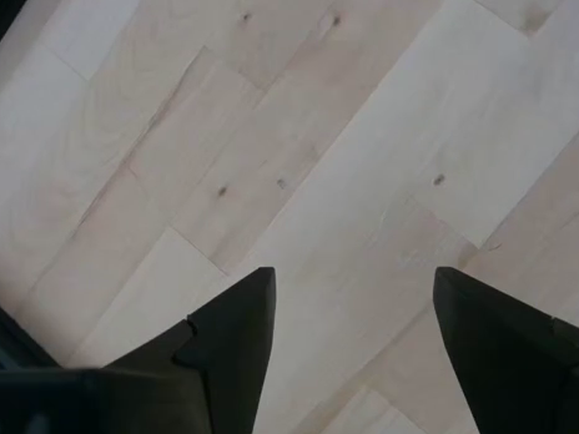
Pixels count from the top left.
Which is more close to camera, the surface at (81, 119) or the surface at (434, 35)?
the surface at (434, 35)
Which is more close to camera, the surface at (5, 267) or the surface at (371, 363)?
the surface at (371, 363)
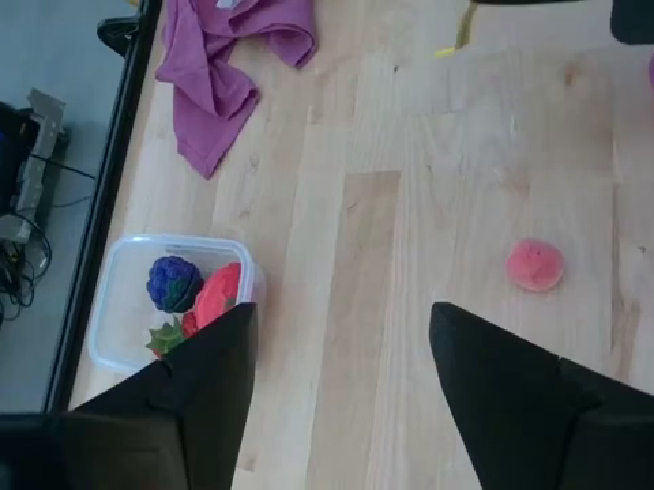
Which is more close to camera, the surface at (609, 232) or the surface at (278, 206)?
the surface at (609, 232)
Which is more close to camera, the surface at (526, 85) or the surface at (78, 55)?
the surface at (526, 85)
